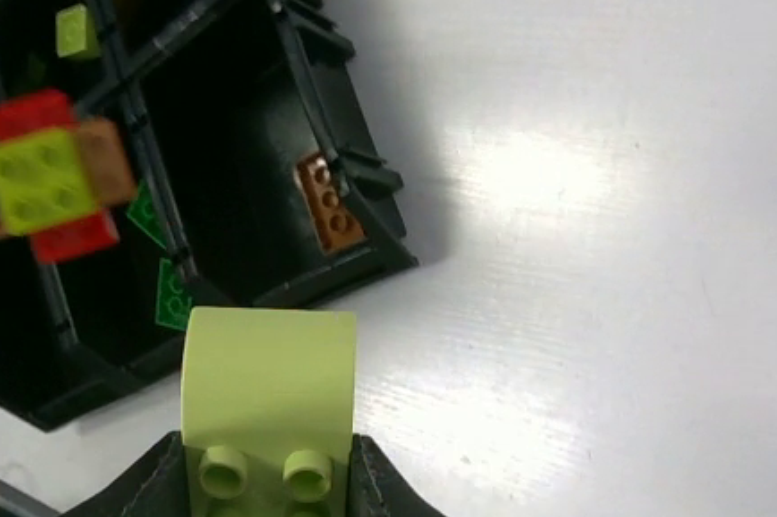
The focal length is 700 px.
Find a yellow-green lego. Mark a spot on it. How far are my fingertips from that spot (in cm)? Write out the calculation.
Where the fingertips would meet: at (269, 449), depth ≈ 14.9 cm
Yellow-green lego: at (267, 374), depth ≈ 12.9 cm
Forward = object depth - fingertip depth = 12.9 - 14.9 = -2.0 cm
Right of the fingertips ≈ 0.0 cm
Down from the fingertips ≈ -1.6 cm
Straight-line distance = √(forward² + right² + down²) = √((-2.0)² + 0.0² + (-1.6)²) = 2.6 cm
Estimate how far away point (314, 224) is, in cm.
44.3
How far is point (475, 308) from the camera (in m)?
0.405
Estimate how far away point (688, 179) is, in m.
0.339
